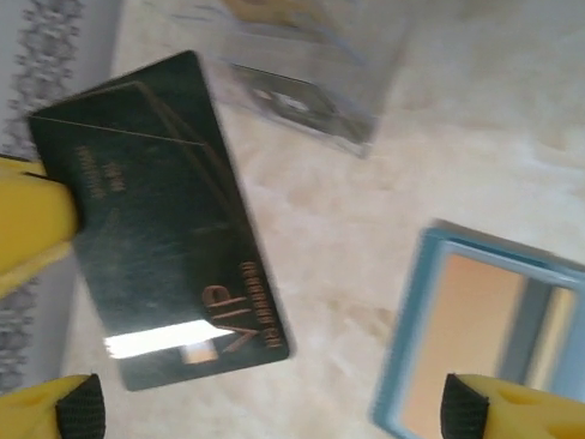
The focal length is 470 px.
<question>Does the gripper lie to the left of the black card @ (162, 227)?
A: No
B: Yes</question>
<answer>A</answer>
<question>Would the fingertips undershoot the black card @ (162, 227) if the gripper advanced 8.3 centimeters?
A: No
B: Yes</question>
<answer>A</answer>
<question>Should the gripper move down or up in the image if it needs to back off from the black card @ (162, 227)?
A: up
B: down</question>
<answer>B</answer>
